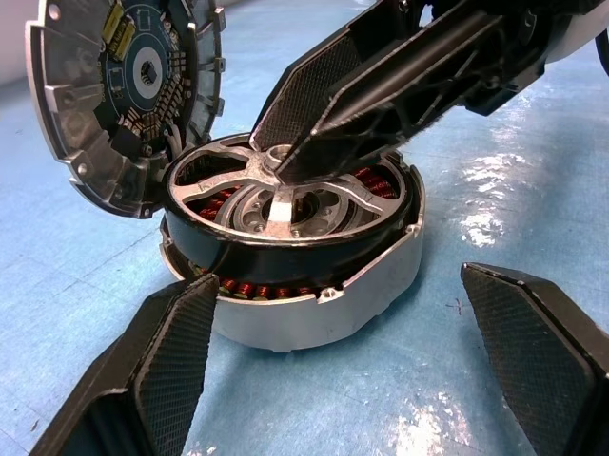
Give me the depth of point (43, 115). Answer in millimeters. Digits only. 82
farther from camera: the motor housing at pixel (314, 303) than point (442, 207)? No
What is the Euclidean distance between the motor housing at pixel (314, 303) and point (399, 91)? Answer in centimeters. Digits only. 5.9
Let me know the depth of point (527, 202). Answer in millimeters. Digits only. 165
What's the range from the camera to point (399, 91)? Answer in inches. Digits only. 3.5
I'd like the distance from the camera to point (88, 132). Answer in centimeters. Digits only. 9.3
